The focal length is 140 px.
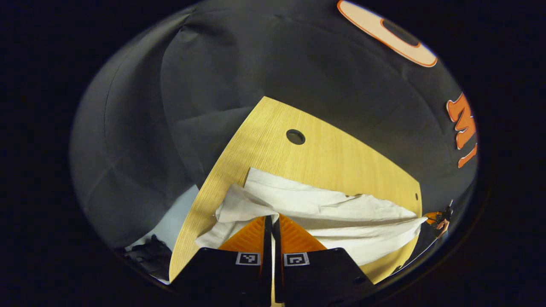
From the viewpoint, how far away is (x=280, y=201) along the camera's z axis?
9.50 inches

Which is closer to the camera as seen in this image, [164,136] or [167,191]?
[164,136]

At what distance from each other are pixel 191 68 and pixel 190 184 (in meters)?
0.589

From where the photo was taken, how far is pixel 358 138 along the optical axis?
46.9 centimetres

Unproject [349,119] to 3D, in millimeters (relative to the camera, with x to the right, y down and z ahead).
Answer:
(264, -146, 402)

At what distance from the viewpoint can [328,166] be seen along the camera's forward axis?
0.340 meters

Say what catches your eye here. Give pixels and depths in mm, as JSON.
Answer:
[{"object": "light wooden table", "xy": [324, 157], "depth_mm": 353}]

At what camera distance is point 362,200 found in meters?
0.291

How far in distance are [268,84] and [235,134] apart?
21.6 cm

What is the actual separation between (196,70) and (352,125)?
52.5cm

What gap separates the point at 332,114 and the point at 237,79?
32.7 cm

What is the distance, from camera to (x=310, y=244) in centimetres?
7.8

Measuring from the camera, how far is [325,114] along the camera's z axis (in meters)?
0.429

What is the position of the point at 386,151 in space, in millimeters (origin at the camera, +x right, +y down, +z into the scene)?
(523, -26, 468)

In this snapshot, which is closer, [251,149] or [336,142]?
[251,149]

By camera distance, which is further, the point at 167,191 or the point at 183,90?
the point at 167,191

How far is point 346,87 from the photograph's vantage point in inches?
11.73

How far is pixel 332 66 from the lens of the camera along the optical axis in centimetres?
25.2
